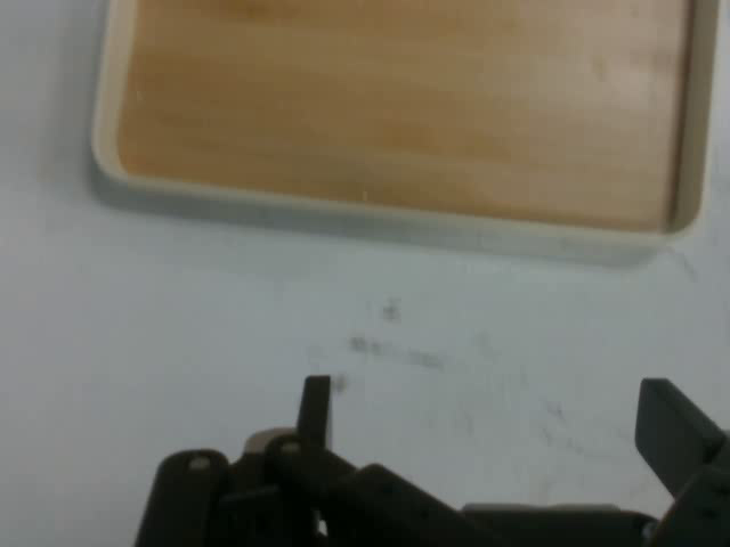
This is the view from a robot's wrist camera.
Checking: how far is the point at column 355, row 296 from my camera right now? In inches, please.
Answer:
It's 14.2 in away.
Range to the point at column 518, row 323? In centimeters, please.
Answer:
Somewhere near 35.7 cm.
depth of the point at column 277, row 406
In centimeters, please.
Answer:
Depth: 35.6 cm.
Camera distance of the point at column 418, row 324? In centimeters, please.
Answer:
Around 35.8 cm.
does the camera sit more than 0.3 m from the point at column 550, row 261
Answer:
yes
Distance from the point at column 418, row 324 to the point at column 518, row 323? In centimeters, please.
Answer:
My estimate is 5.2 cm.
